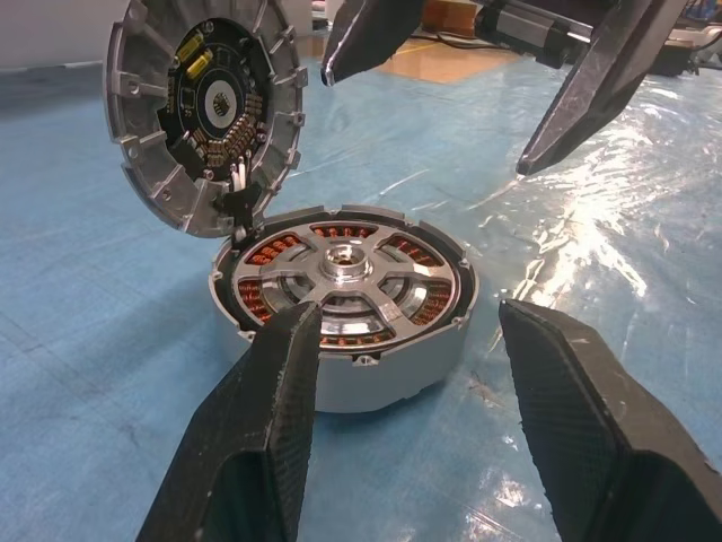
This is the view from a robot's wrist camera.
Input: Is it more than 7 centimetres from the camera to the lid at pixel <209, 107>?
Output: yep
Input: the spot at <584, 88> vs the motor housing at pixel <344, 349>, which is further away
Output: the motor housing at pixel <344, 349>
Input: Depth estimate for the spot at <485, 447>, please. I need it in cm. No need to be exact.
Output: 14 centimetres
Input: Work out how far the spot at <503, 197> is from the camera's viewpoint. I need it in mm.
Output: 299 millimetres
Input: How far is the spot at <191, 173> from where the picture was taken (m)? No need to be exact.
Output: 0.14 metres
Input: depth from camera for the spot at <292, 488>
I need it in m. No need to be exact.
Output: 0.07 metres
